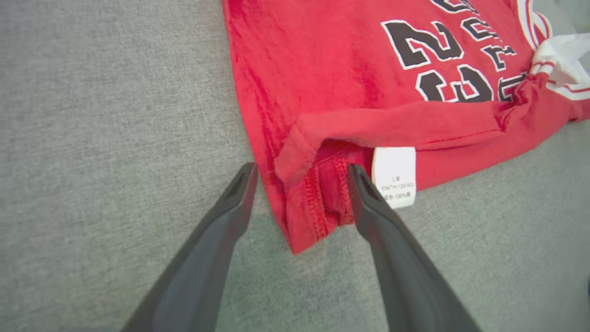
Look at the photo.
Q1. What's the z-distance of the spot at (389, 280) from the camera? Tell me briefly.
A1. About 64 millimetres.

Q2. Can you measure the label near (394, 177) to the spot at (519, 78)? Tell me briefly.
A2. Approximately 196 millimetres.

Q3. is the spot at (415, 85) more distant from the lens than the label near (394, 177)
A3. yep

Q4. Estimate how far from the lens the spot at (525, 160) is. Tell me briefly.
A4. Maybe 185 millimetres.

